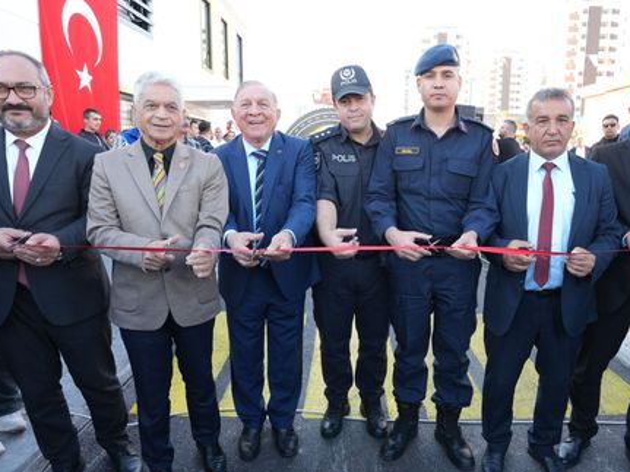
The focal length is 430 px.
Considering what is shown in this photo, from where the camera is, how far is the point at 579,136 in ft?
118

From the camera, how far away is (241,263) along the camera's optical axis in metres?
2.44

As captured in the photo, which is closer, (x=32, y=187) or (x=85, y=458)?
(x=32, y=187)

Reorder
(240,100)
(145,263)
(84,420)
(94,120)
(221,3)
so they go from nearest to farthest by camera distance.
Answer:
(145,263)
(240,100)
(84,420)
(94,120)
(221,3)

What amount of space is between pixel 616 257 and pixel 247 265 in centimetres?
210

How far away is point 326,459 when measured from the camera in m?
2.73

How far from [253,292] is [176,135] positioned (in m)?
1.00

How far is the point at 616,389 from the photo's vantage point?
10.8 feet

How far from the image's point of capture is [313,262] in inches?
111

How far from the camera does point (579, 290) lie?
7.26ft

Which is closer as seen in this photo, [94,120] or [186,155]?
[186,155]

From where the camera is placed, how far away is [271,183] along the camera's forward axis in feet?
8.84

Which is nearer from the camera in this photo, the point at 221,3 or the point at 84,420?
the point at 84,420

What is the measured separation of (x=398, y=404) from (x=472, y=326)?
2.33 feet

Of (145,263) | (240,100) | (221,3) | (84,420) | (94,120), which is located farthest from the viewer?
(221,3)

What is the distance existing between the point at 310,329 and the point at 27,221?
310 centimetres

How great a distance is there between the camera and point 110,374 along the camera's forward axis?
267 cm

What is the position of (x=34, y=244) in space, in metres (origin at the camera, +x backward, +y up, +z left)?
(-2.25, -0.04, 1.33)

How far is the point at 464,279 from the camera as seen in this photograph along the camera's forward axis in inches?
98.0

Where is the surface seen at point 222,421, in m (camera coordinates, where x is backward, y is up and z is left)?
(-3.21, -1.32, 0.64)

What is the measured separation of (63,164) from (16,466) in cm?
186

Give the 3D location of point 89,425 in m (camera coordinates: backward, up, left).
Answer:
(-3.22, -1.31, 1.53)

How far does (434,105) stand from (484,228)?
790mm
